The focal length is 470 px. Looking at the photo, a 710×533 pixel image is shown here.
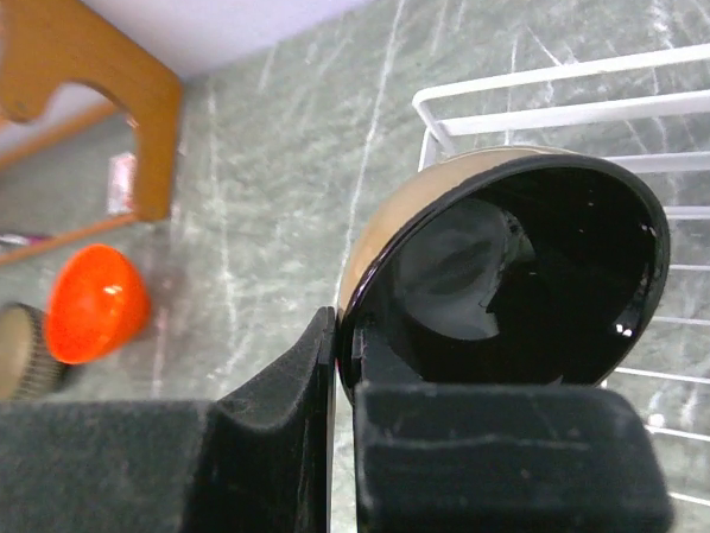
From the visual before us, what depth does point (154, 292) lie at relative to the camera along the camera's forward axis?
18.90 inches

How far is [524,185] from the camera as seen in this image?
150 mm

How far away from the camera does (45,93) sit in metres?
0.408

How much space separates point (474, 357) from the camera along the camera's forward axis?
0.593 ft

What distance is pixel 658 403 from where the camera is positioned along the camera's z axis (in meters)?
0.250

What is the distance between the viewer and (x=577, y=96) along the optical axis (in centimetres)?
31.8

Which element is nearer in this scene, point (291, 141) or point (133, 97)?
point (291, 141)

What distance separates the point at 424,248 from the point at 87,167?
58.8 centimetres

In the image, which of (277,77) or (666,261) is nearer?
(666,261)

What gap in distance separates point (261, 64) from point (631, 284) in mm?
451

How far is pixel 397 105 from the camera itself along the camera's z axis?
39.3 cm

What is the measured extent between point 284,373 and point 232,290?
0.351m

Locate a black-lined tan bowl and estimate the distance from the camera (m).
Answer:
(502, 268), 0.178 m

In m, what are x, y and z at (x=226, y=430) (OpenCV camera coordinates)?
(-0.009, 0.012, 0.033)

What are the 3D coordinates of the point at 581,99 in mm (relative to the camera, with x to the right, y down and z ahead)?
(157, -116, 316)

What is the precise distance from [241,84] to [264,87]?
0.116 ft

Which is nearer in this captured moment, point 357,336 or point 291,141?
point 357,336

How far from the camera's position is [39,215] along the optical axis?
0.637 meters
